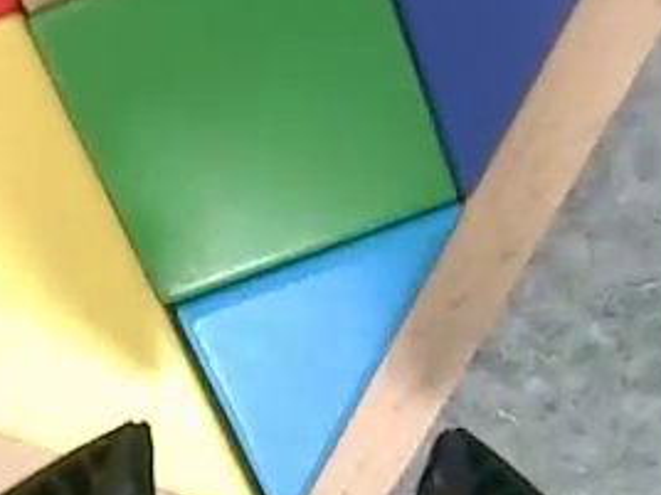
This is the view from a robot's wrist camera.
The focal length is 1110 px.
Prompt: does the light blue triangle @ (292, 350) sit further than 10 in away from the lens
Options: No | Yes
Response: No

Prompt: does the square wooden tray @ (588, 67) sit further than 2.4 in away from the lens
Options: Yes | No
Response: Yes

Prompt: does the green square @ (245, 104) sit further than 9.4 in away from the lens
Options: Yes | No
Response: No

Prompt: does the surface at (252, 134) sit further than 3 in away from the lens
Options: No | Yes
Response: Yes

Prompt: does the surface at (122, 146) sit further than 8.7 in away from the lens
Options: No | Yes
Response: No

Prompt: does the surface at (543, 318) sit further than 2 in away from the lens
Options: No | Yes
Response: Yes

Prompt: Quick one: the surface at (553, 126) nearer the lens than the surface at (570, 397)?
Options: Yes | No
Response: Yes

